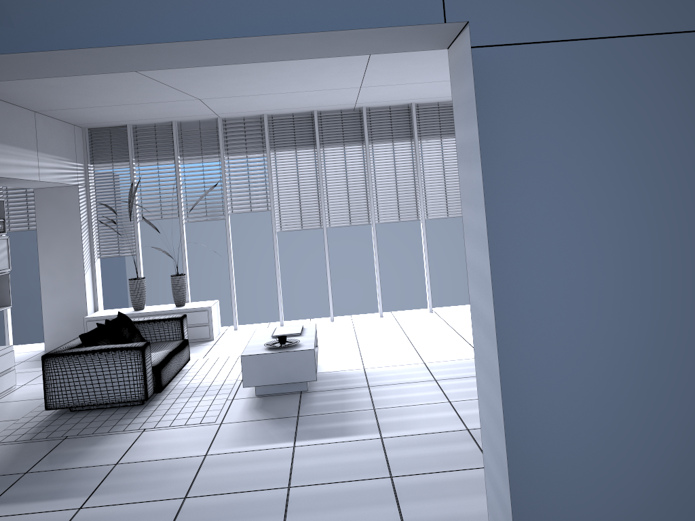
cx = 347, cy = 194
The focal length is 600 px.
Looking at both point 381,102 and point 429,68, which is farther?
point 381,102

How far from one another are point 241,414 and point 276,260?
3788mm

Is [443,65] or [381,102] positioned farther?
[381,102]

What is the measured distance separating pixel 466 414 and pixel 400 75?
381 cm

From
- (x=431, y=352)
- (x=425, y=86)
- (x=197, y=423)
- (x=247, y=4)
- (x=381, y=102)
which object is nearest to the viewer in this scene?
(x=247, y=4)

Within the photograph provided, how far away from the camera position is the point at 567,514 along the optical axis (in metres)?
2.43

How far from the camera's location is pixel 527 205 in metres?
2.46

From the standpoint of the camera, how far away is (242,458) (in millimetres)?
3983

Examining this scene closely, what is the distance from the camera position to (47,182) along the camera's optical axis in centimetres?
742

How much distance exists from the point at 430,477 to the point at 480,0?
2652mm

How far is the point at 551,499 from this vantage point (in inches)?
95.7

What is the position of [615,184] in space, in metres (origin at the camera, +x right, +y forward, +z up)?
(1.11, 2.48, 0.04)

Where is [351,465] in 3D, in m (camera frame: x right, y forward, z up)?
(0.03, 3.74, -1.69)

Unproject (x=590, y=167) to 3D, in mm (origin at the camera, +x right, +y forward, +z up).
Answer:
(1007, 2475, 108)

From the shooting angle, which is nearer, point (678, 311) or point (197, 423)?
point (678, 311)

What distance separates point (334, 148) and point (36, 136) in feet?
12.7

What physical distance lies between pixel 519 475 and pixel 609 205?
1.16 metres

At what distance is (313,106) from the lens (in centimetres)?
832

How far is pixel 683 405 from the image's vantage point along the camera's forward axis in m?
2.46

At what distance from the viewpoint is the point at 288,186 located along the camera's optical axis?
8708mm

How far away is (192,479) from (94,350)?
199cm

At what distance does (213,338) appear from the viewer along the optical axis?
793 cm

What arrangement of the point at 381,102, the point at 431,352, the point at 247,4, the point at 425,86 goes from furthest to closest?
1. the point at 381,102
2. the point at 425,86
3. the point at 431,352
4. the point at 247,4
